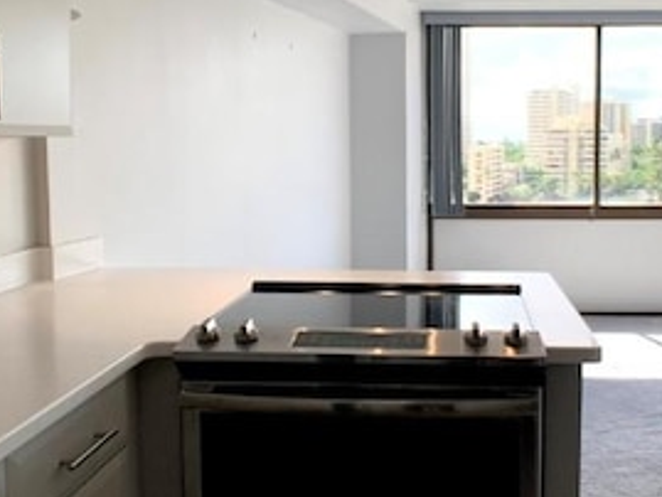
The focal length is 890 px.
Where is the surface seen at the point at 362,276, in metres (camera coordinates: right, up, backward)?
(0.10, -0.08, -2.61)

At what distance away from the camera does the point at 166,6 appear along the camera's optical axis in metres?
3.25

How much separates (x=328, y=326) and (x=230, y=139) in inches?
77.7

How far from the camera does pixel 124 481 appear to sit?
1920 mm

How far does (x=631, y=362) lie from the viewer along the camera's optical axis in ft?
17.2

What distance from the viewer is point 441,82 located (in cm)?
665

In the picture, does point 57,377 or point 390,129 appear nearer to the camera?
point 57,377

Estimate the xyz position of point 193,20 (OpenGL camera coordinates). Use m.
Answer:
(-0.53, 0.89, -3.50)

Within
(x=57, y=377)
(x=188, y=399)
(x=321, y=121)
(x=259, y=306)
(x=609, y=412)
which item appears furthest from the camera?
(x=321, y=121)

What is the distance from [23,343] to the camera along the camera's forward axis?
1.91 meters

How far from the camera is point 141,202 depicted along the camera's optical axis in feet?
10.3

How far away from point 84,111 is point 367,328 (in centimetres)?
122

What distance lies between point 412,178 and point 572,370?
4462 millimetres

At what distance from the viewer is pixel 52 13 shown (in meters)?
2.06

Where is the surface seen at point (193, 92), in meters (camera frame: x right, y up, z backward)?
(-0.53, 0.61, -3.50)

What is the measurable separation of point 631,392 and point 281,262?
77.0 inches

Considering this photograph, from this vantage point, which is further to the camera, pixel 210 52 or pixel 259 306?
pixel 210 52

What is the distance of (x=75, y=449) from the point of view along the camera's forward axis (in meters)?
1.67

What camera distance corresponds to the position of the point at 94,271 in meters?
2.80

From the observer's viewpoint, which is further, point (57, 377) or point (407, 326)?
point (407, 326)

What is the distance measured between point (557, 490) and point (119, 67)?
6.20 feet

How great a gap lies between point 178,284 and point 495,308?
3.03ft

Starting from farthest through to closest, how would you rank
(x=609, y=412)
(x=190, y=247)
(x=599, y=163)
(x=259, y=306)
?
(x=599, y=163), (x=609, y=412), (x=190, y=247), (x=259, y=306)
